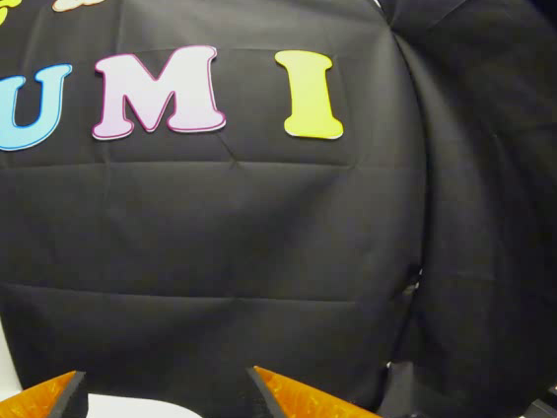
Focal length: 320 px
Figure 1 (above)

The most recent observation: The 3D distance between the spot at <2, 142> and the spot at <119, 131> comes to 40.5 cm.
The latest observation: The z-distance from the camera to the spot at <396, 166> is 83.9 cm.
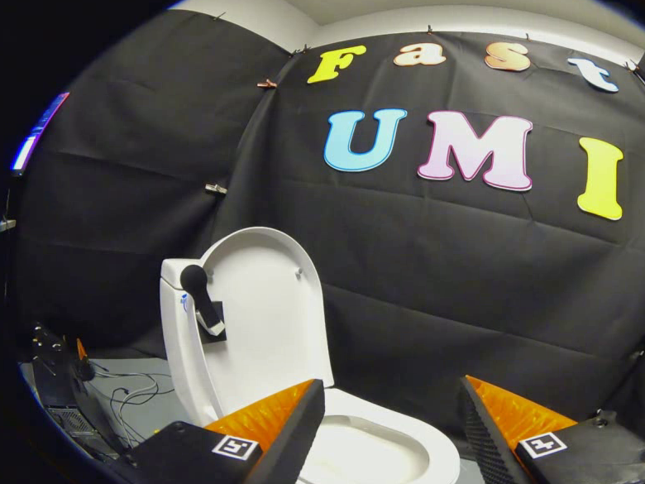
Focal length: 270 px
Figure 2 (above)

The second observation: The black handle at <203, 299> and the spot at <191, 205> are 95.2 cm apart.
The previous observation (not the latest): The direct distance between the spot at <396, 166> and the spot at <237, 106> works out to 45.8 cm.
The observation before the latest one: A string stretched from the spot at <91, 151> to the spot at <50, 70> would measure 40.2 cm.
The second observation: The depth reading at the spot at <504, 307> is 59.0 cm.
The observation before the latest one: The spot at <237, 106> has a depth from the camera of 81.5 cm.
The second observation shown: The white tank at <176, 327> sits 38.0 cm from the camera.
